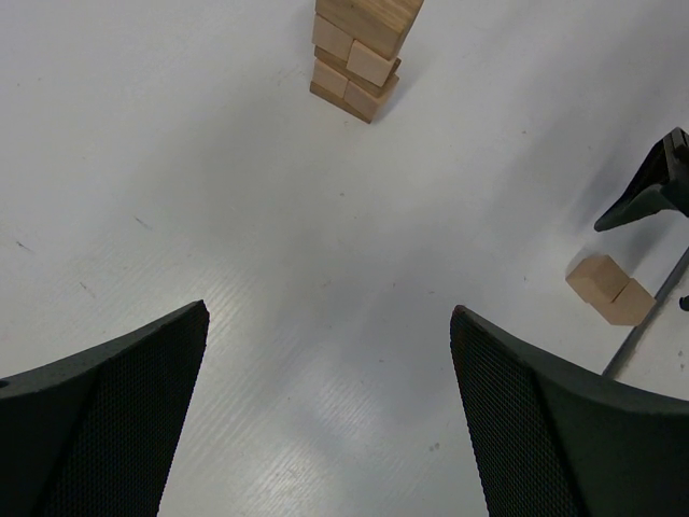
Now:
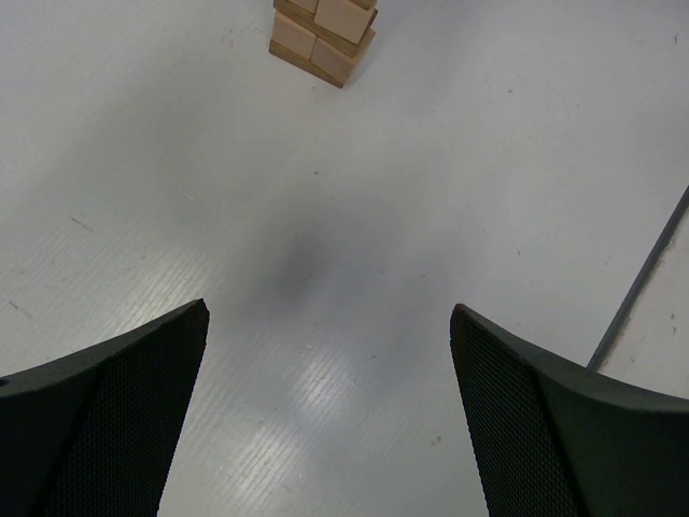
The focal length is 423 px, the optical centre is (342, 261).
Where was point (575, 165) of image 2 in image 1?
[584, 202]
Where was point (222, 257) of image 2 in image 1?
[255, 261]
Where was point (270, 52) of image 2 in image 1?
[311, 91]
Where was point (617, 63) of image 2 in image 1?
[630, 111]
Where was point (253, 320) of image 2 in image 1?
[276, 317]
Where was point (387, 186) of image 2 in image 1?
[404, 210]
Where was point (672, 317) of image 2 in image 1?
[680, 354]
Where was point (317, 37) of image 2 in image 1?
[348, 80]
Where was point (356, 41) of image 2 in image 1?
[381, 85]
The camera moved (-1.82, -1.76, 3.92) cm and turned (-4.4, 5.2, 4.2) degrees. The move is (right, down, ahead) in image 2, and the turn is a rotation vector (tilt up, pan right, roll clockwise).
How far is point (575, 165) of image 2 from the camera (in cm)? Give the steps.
Match in image 1: (584, 202)
Lens distortion: small
Corrected for the turn = (584, 202) rotated by (4.4, -5.2, -4.2) degrees = (533, 156)
Parallax in x = 533 − 575 = -42 px
Pixels from centre = 533 − 342 = 191 px
Depth = (focal length × move right − pixels from centre × move ahead) / parallax = (423 × (-1.82) − 191 × 3.92) / (-42) = (-769.86 − 748.72) / (-42) = -1518.58 / (-42) = 36.2 cm
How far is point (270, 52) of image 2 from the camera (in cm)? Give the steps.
Match in image 1: (311, 91)
Lens distortion: small
Corrected for the turn = (311, 91) rotated by (4.4, -5.2, -4.2) degrees = (256, 54)
Parallax in x = 256 − 270 = -14 px
Pixels from centre = 256 − 342 = -86 px
Depth = (focal length × move right − pixels from centre × move ahead) / parallax = (423 × (-1.82) − (-86) × 3.92) / (-14) = (-769.86 − (-337.12)) / (-14) = -432.74 / (-14) = 30.9 cm
